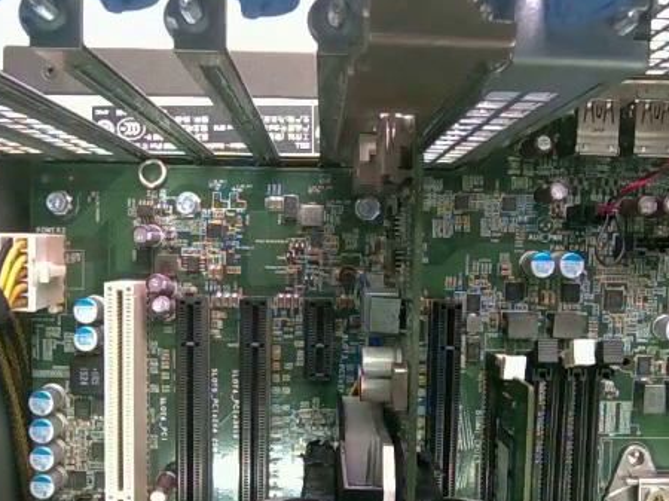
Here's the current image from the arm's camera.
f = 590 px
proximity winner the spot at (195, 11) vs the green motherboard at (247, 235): the spot at (195, 11)
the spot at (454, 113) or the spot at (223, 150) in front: the spot at (454, 113)
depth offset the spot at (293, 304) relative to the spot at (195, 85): 8.6 cm
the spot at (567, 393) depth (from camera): 19.0 cm
